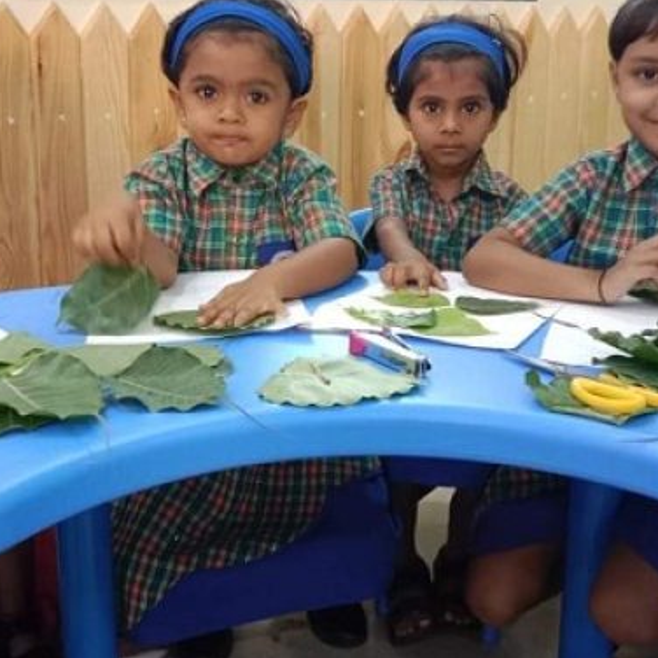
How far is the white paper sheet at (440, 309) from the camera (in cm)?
109.1
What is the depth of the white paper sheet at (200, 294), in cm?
113.9
